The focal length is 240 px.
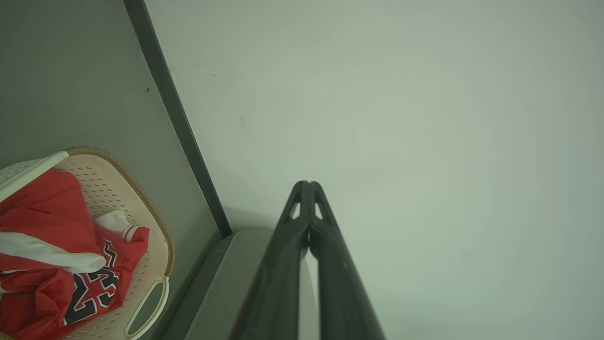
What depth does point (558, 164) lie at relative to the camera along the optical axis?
56.2 centimetres

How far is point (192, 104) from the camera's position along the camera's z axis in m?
0.630

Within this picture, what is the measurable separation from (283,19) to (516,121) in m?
0.596

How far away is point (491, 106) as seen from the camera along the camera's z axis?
1.789ft

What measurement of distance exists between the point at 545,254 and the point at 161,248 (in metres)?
1.050

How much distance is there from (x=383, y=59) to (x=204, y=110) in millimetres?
461

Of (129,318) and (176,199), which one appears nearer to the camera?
(129,318)

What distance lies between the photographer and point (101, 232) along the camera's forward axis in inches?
15.50

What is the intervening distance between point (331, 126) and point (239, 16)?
32.4 centimetres

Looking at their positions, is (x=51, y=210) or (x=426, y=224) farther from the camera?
(x=426, y=224)

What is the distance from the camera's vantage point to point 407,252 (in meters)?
0.783

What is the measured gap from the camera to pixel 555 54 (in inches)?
18.55

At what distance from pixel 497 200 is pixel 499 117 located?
25.0 centimetres

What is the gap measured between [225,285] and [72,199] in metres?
0.433

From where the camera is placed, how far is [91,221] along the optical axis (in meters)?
0.379

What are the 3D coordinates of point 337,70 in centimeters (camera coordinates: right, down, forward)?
(8.5, -23.1, 55.9)

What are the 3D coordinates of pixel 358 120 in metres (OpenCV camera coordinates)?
(0.146, -0.127, 0.606)

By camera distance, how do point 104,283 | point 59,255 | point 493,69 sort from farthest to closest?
point 493,69
point 104,283
point 59,255

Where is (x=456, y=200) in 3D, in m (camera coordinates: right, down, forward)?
(0.456, 0.091, 0.674)

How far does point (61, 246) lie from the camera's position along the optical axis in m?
0.313

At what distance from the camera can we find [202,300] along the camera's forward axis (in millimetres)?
624

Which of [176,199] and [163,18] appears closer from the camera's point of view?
[163,18]

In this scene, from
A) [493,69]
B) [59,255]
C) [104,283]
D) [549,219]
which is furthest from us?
[549,219]
